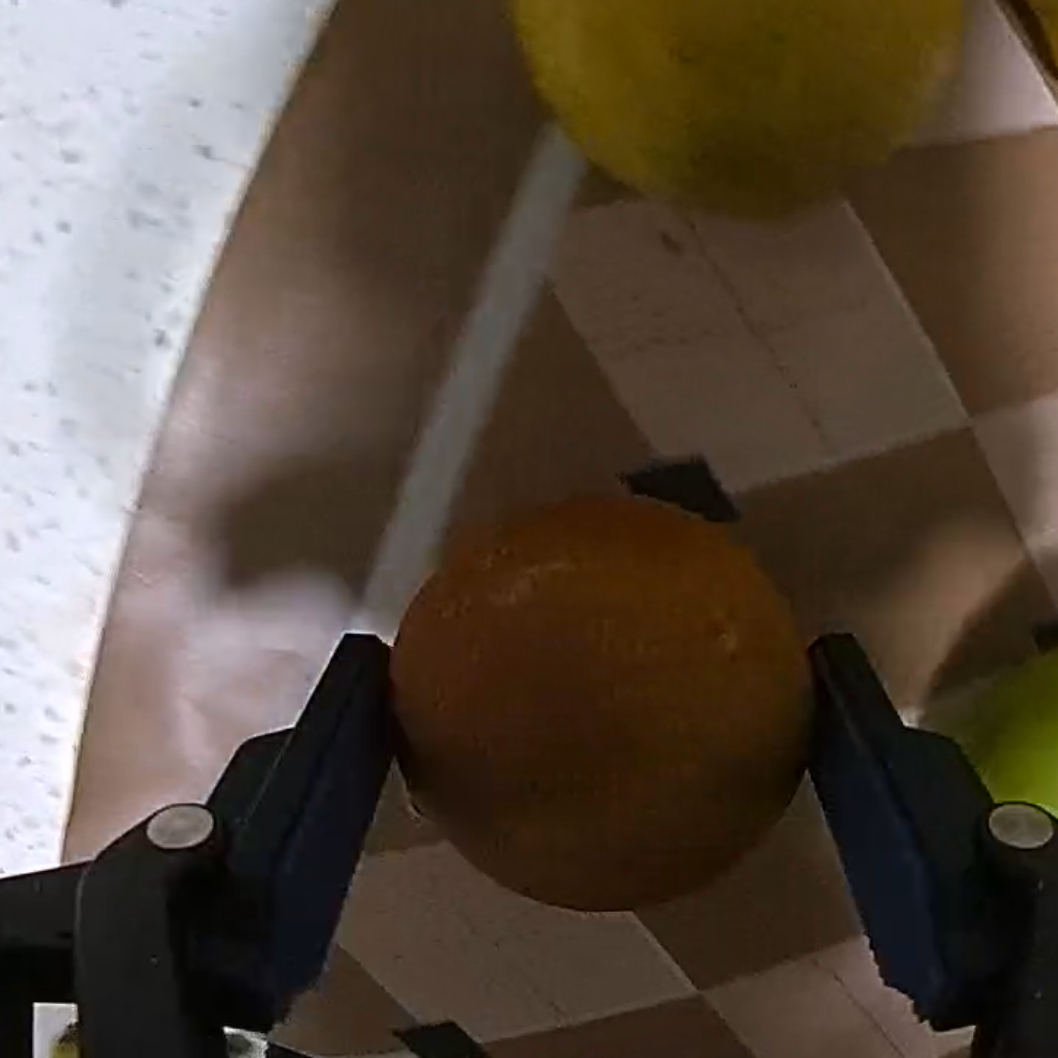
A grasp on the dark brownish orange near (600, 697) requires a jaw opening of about 2 inches.
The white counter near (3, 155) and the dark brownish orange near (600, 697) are 5 inches apart.
